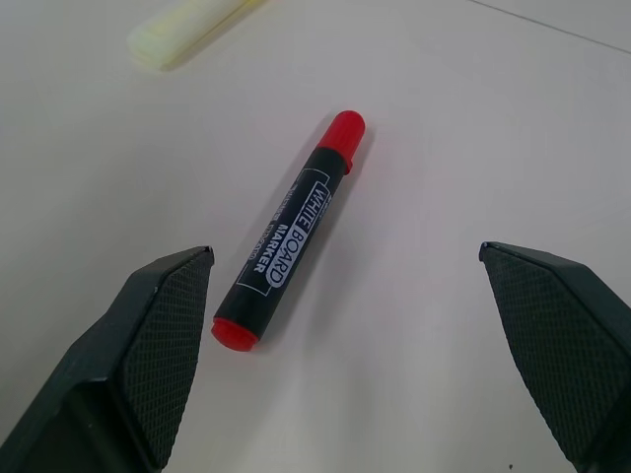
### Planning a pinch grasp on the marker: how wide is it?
around 0.018 metres

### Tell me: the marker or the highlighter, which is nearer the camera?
the marker

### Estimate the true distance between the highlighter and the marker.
around 0.167 metres

